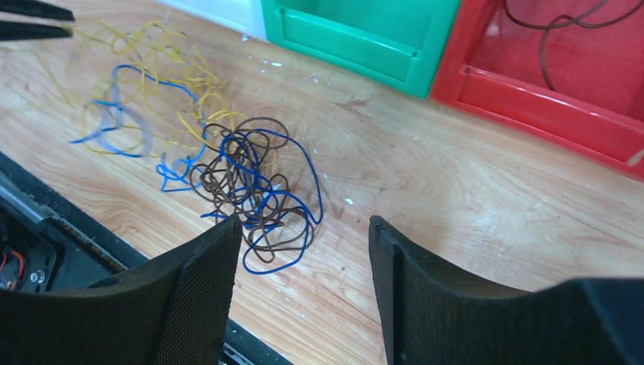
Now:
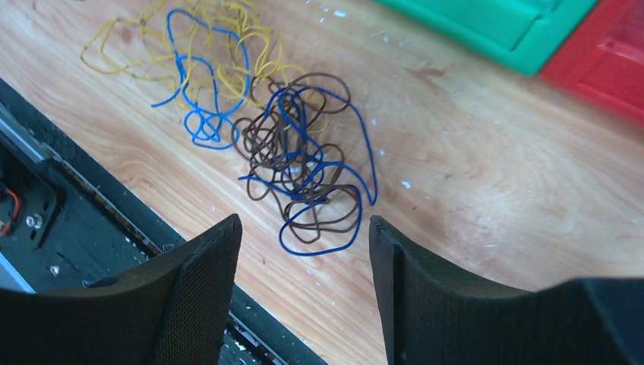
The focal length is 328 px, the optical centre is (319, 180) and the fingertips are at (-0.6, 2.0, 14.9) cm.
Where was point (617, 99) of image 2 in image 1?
[488, 111]
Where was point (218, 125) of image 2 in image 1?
[187, 169]
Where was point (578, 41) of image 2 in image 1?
[445, 70]
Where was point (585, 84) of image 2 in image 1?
[461, 101]
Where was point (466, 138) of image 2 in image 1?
[392, 155]
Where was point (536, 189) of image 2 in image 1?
[455, 191]
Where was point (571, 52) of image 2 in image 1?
[443, 78]
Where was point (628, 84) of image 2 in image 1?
[492, 98]
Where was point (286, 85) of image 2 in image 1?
[232, 131]
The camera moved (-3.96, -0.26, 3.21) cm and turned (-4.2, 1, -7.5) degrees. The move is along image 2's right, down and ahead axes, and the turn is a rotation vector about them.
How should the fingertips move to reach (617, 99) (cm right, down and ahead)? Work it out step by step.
In image 1: (488, 111)
Lens distortion: small
With the camera's turn undone = (488, 111) rotated by (4.2, -1, 7.5) degrees = (493, 109)
Disparity in x = 493 - 617 = -124 px
Pixels from centre = 493 - 319 = 174 px
Depth = (focal length * move right - pixels from centre * move ahead) / disparity = (328 * (-3.96) - 174 * 3.21) / (-124) = (-1298.88 - 558.54) / (-124) = -1857.42 / (-124) = 15.0 cm
Right of the camera ≈ 13.8 cm
Down from the camera ≈ -3.8 cm
Offset = (right, down, depth) - fingertips = (13.8, -3.8, 15.0) - (-0.6, 2.0, 14.9) = (14.4, -5.8, 0.1) cm
Between the fingers? no
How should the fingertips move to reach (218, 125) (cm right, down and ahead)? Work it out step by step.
In image 1: (187, 169)
Lens distortion: small
With the camera's turn undone = (187, 169) rotated by (4.2, -1, 7.5) degrees = (184, 127)
Disparity in x = 184 - 218 = -34 px
Pixels from centre = 184 - 319 = -135 px
Depth = (focal length * move right - pixels from centre * move ahead) / disparity = (328 * (-3.96) - (-135) * 3.21) / (-34) = (-1298.88 - (-433.35)) / (-34) = -865.53 / (-34) = 25.5 cm
Right of the camera = (x - centre x) * depth / focal length = (218 - 319) * 25.5 / 328 = -7.9 cm
Down from the camera = (y - centre y) * depth / focal length = (125 - 180) * 25.5 / 328 = -4.3 cm
Offset = (right, down, depth) - fingertips = (-7.9, -4.3, 25.5) - (-0.6, 2.0, 14.9) = (-7.3, -6.3, 10.6) cm
Between the fingers? no
